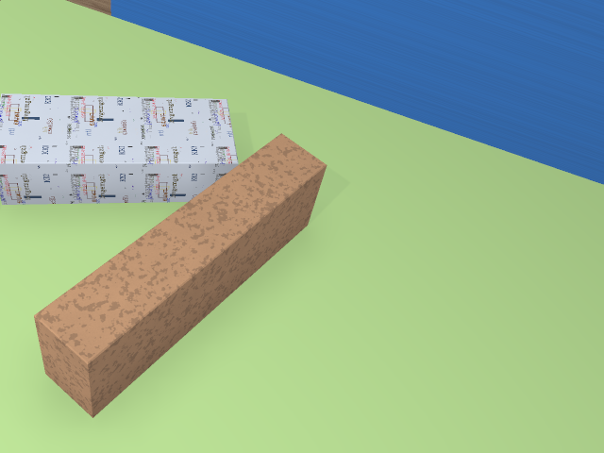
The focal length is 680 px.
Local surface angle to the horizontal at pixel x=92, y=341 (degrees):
0
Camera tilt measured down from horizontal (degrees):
49
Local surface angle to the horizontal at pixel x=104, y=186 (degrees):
90
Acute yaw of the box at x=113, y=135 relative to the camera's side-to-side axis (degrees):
11
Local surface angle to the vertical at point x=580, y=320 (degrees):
90
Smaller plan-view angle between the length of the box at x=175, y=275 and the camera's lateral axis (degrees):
52
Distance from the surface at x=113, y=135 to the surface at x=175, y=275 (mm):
159
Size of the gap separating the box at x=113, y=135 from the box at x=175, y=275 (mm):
16
